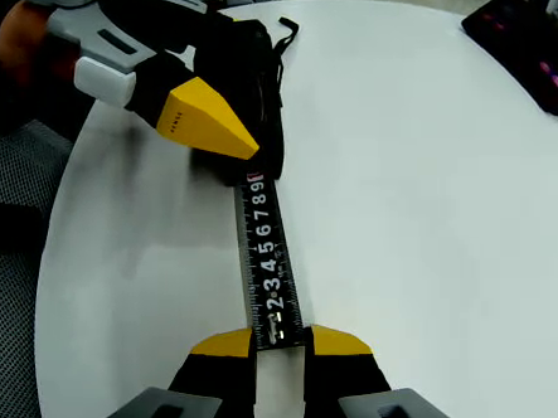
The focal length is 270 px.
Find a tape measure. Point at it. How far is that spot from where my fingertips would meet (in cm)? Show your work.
Where the fingertips would meet: pixel (288, 319), depth ≈ 12.5 cm
Tape measure: pixel (276, 322), depth ≈ 10.7 cm
Forward = object depth - fingertip depth = 10.7 - 12.5 = -1.8 cm
Right of the fingertips ≈ -0.6 cm
Down from the fingertips ≈ -0.7 cm
Total distance = sqrt(forward^2 + right^2 + down^2) = sqrt((-1.8)^2 + (-0.6)^2 + (-0.7)^2) = 2.0 cm
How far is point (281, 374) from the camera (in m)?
0.116
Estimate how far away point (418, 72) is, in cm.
23.4
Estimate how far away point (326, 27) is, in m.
0.297
